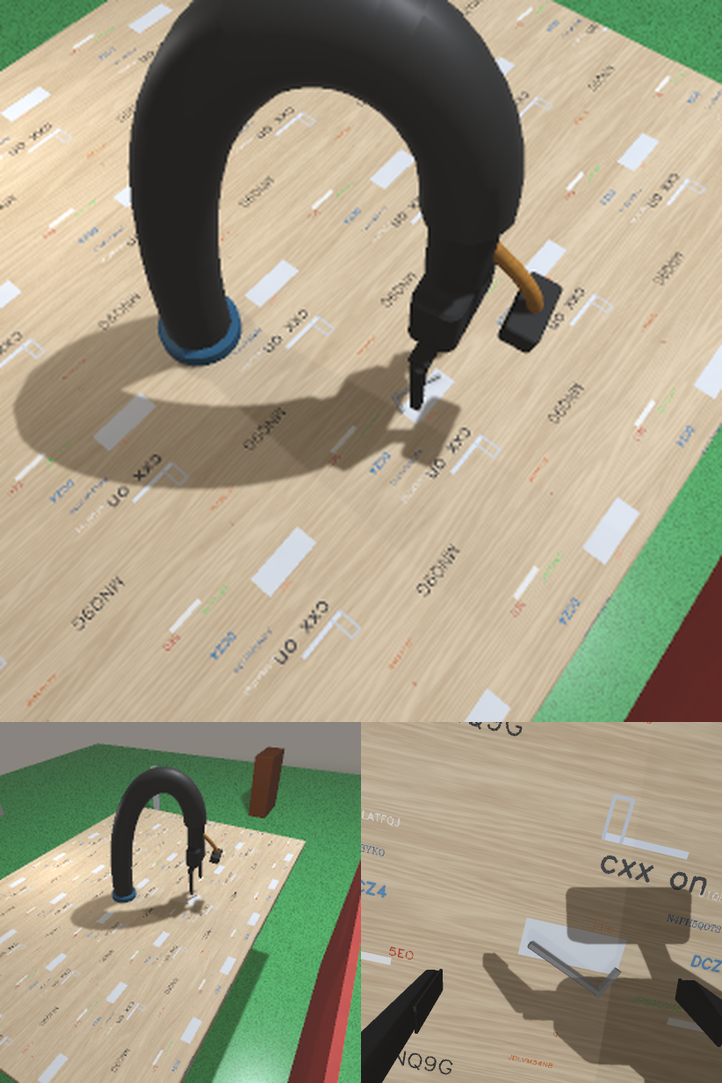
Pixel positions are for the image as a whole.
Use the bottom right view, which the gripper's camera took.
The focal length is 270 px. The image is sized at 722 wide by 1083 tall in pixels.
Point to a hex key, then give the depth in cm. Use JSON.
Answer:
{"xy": [575, 974], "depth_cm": 17.3}

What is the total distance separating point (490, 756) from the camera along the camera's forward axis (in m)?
0.15

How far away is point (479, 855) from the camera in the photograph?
0.520 feet

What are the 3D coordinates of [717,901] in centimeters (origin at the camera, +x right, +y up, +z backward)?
(10.8, 0.1, -17.3)

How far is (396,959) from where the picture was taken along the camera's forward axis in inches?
6.67

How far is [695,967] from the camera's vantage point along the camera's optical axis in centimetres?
18.2

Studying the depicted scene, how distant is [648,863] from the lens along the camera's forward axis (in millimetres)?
166

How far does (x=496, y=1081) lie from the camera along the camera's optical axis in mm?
193

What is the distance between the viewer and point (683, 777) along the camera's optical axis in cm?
15.6

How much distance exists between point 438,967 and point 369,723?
148 mm

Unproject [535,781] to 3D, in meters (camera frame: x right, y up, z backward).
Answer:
(-0.004, 0.070, -0.152)

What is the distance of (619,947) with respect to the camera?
0.577 ft

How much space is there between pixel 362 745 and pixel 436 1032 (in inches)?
7.28
